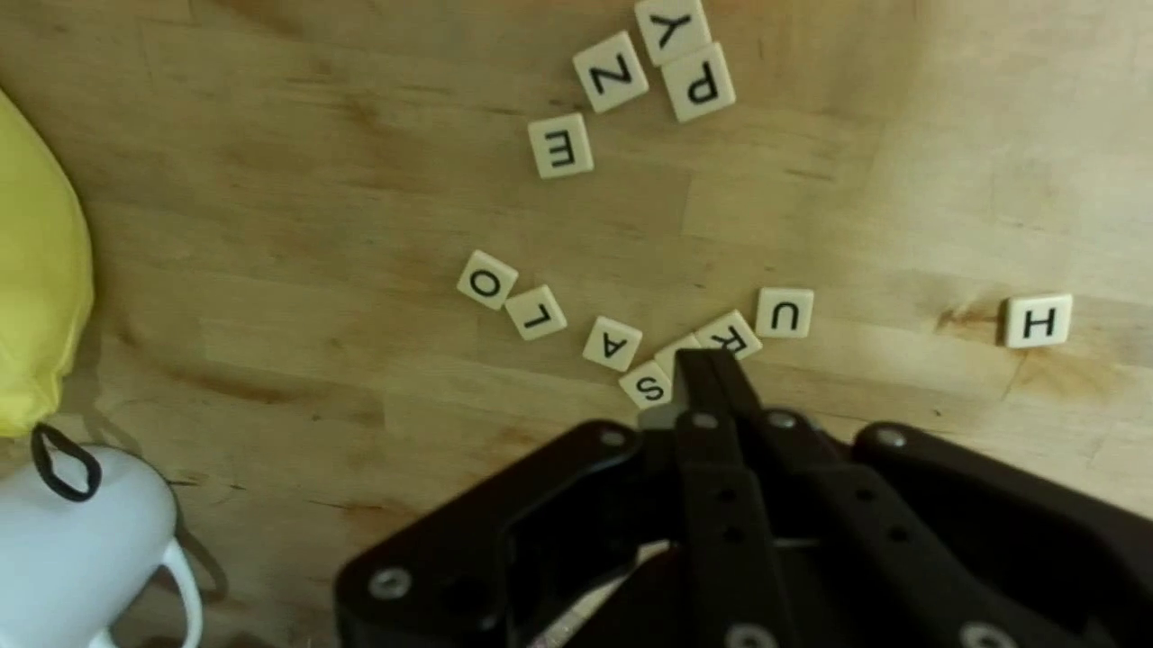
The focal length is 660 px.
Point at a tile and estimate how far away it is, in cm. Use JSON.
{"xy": [612, 345], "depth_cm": 25.8}
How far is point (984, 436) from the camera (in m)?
0.26
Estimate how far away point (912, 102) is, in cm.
20.2
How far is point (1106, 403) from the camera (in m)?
0.24
